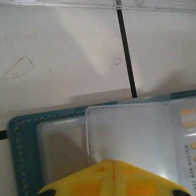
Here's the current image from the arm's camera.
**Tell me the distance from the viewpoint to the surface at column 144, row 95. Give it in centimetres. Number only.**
12

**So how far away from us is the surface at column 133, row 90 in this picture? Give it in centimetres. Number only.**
12

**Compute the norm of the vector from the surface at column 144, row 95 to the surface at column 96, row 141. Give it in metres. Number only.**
0.05

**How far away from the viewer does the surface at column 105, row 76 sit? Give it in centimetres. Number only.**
11

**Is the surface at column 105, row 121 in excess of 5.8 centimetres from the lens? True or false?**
True

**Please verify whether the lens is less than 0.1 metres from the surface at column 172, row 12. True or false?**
False

